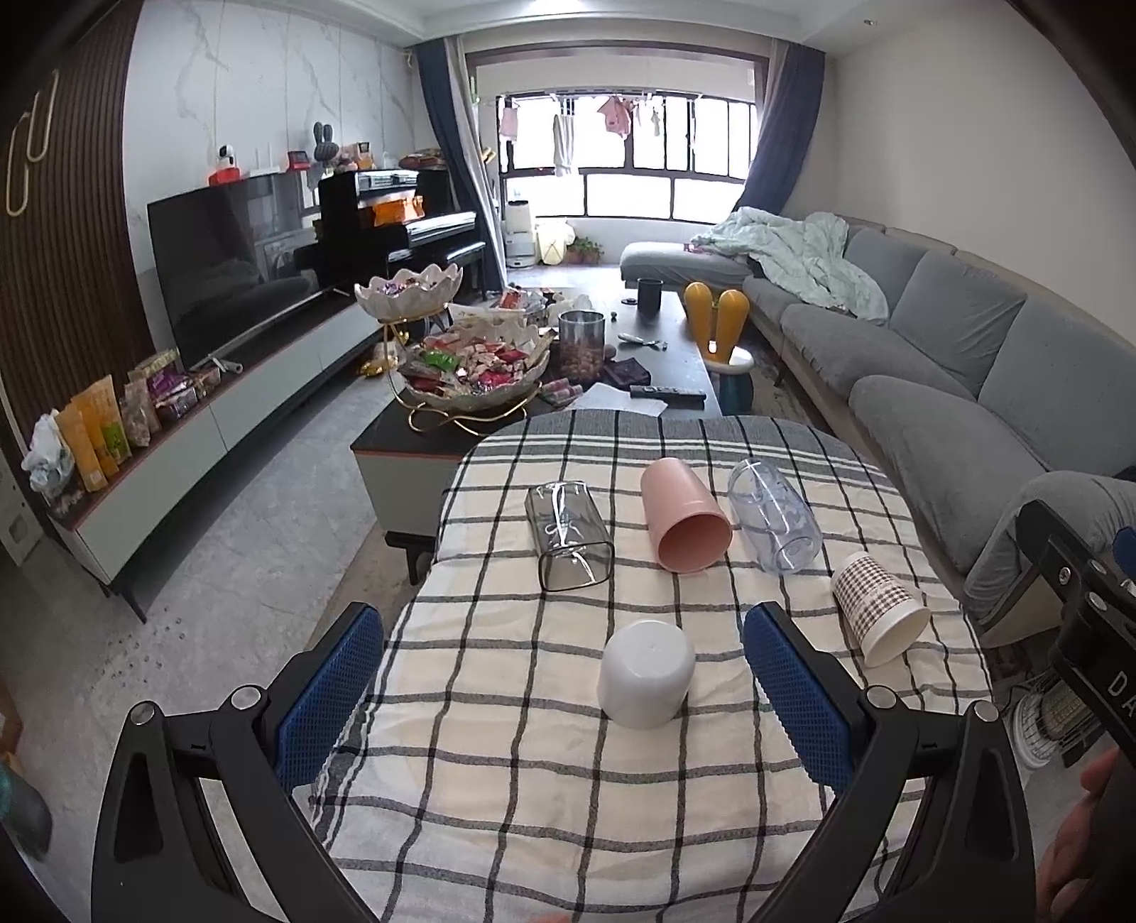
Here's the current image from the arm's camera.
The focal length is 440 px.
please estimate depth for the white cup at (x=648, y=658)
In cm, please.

Roughly 26.5 centimeters from the viewpoint.

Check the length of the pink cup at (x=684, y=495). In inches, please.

around 4.6 inches

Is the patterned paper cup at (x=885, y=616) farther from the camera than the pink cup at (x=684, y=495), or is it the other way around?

The pink cup is deeper.

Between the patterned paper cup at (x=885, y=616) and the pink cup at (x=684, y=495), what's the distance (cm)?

Roughly 21.5 centimeters.

